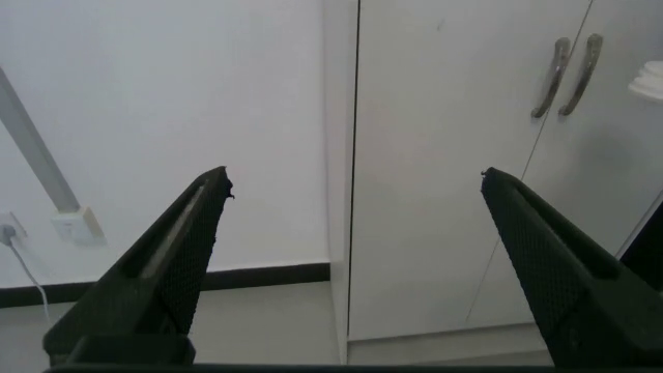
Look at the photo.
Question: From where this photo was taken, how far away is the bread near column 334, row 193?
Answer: not in view

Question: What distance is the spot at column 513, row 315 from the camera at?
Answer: 627mm

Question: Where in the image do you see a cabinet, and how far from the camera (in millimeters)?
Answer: column 445, row 207, 427mm

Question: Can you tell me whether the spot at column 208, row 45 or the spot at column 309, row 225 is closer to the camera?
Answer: the spot at column 208, row 45

